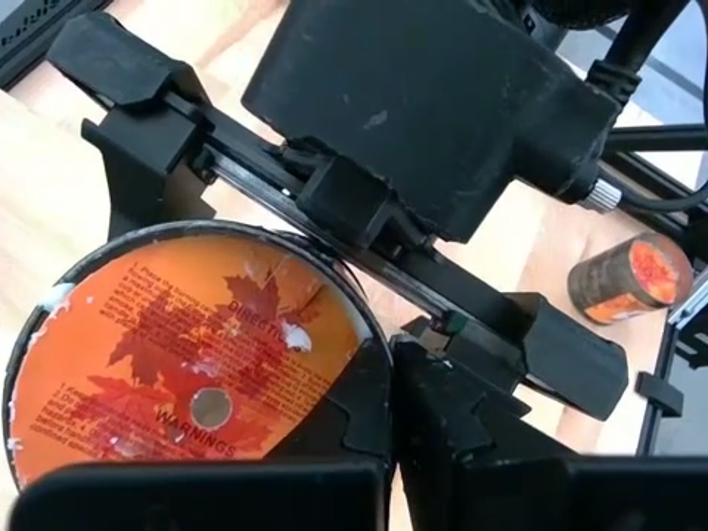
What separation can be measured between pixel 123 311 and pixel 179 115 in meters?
0.07

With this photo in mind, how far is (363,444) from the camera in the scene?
6.1 cm

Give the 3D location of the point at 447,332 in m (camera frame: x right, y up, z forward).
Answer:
(0.028, -0.020, 0.142)

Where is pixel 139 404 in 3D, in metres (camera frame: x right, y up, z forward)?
(-0.043, -0.028, 0.093)

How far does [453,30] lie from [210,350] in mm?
85

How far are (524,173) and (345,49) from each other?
51mm

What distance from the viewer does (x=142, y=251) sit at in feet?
0.30

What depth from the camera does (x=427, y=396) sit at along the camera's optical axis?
75 mm

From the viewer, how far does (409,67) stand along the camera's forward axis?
10.6 cm

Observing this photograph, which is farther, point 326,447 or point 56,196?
point 56,196

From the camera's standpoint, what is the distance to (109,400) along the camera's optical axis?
92 mm

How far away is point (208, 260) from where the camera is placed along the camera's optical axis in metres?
0.09

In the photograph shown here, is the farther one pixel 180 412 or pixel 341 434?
pixel 180 412

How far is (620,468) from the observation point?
35mm

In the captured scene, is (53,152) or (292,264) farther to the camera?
(53,152)

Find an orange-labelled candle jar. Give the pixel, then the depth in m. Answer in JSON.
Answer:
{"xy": [193, 378], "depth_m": 0.095}

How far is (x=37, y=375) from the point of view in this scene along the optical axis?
8.9 centimetres

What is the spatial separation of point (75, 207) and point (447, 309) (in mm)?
227
